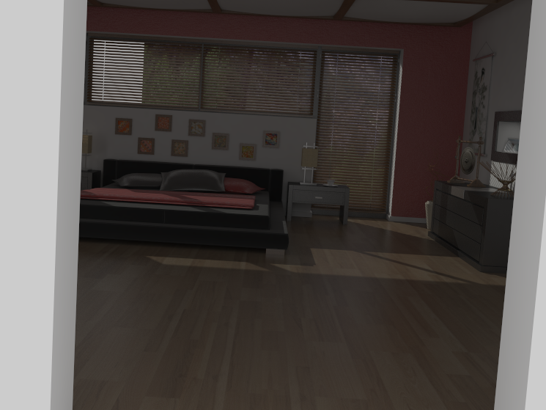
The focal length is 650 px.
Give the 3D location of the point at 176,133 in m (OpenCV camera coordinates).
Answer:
(-1.17, -0.87, 7.84)

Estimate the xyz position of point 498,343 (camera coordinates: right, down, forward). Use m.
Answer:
(1.21, 0.74, 3.56)

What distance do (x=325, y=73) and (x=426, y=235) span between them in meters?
2.40

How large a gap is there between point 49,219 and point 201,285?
2.80 meters

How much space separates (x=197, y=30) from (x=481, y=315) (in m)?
5.12

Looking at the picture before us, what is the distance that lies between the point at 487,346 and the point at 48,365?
8.30 feet

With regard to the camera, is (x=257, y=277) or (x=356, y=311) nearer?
(x=356, y=311)

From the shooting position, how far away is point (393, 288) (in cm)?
464

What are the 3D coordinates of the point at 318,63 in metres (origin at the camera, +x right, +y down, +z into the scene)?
(0.57, -1.76, 8.06)

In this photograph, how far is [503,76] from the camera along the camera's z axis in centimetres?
669

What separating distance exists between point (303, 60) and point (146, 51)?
77.9 inches

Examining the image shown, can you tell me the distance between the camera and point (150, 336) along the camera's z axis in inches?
130

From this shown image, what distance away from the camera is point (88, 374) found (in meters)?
2.76

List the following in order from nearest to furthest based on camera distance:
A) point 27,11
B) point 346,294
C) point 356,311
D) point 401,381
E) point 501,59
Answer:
point 27,11
point 401,381
point 356,311
point 346,294
point 501,59

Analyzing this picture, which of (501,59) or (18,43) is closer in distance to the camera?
(18,43)

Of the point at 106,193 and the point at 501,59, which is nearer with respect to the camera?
the point at 106,193

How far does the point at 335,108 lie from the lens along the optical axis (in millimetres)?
8109

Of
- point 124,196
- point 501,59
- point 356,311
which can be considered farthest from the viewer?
point 501,59

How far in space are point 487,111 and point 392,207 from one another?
1652 mm

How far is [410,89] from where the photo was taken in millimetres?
7895

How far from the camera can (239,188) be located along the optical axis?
716 cm

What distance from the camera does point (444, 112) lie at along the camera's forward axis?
7935 millimetres

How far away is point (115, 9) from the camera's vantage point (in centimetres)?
774
